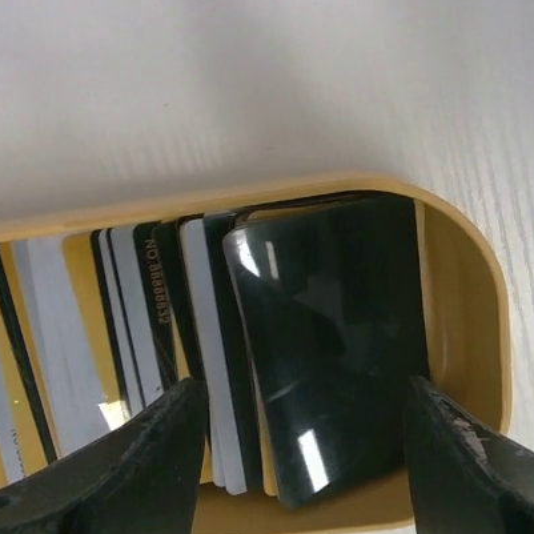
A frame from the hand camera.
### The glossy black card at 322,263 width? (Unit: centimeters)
5.0

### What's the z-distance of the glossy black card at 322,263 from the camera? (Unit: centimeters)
15.5

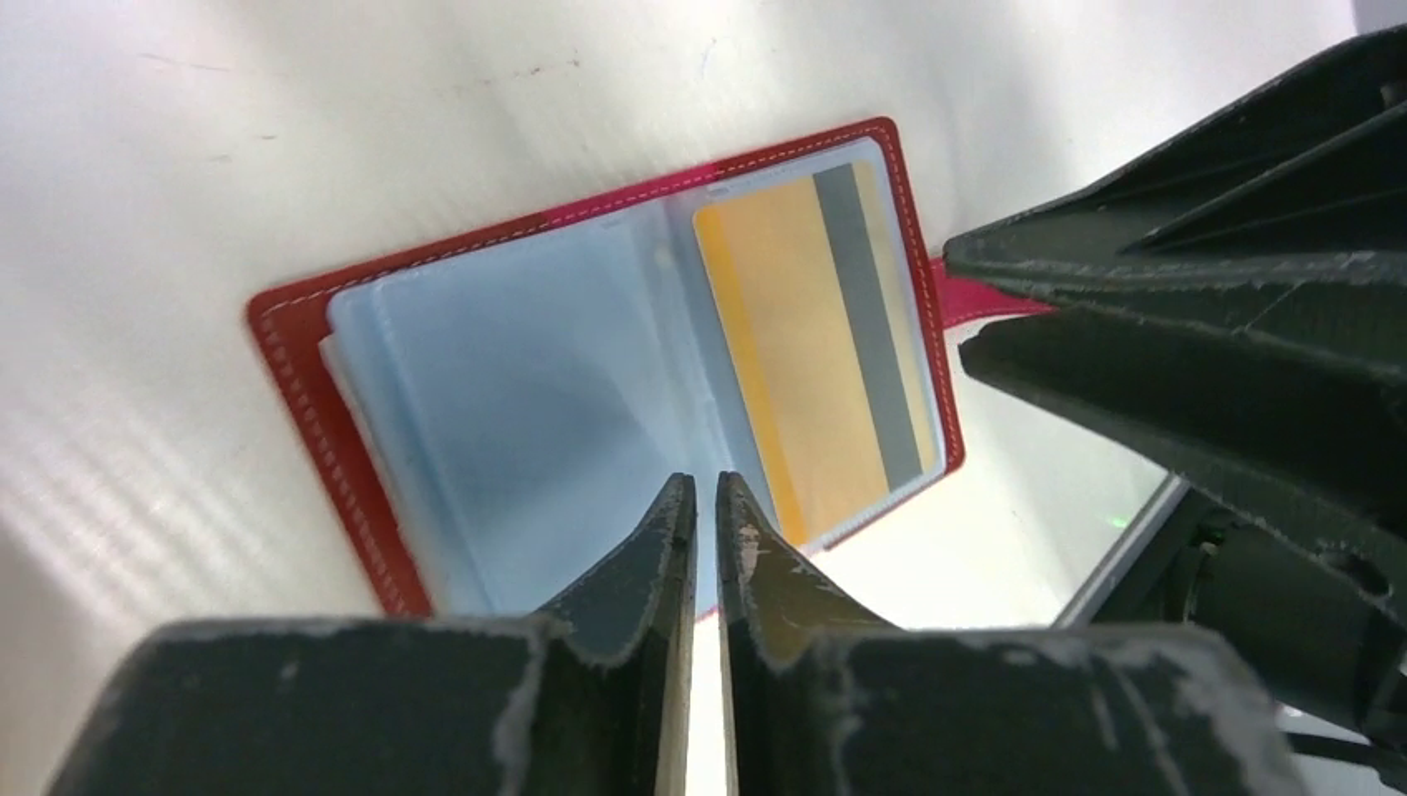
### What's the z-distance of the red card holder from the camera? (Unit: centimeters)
12.7

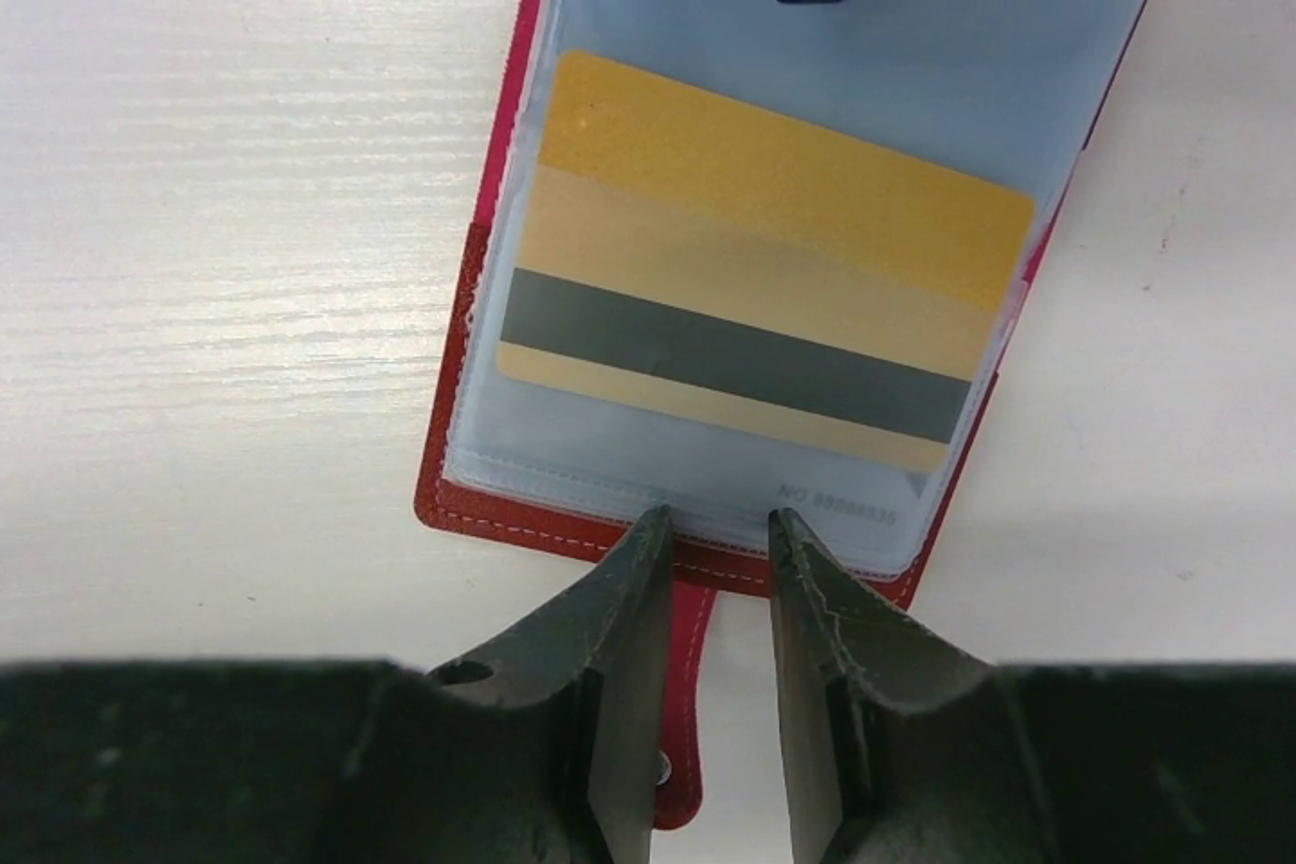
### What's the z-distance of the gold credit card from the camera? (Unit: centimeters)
13.2

